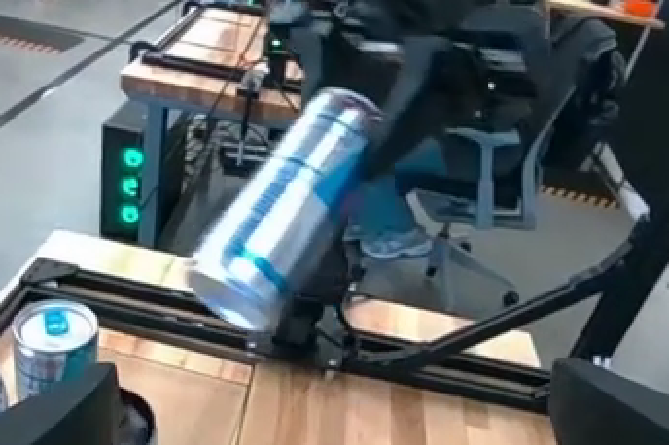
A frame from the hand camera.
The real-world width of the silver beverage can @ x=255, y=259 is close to 5 cm.
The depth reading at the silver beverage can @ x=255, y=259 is 31 cm.
